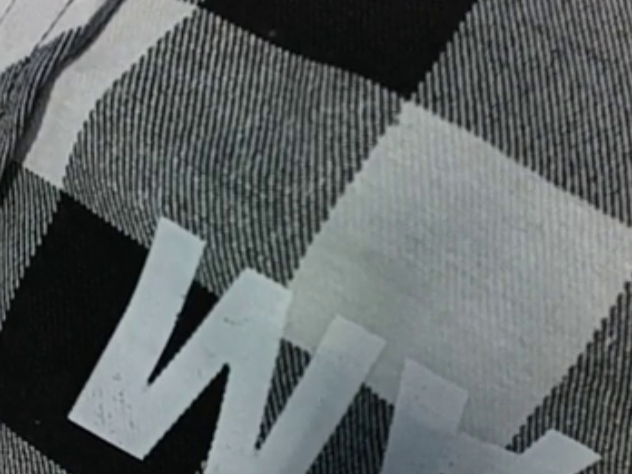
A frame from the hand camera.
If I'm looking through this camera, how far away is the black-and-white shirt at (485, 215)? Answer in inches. About 3 inches
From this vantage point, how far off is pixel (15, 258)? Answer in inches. About 4 inches
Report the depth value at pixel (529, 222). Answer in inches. About 3 inches
